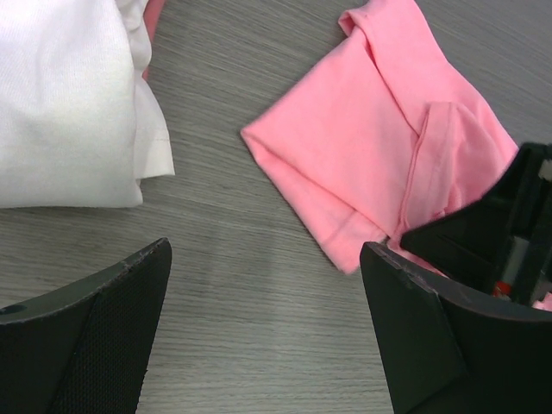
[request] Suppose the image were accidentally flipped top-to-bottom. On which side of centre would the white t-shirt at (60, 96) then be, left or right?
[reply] Left.
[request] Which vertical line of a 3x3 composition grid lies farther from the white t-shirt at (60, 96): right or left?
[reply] Right.
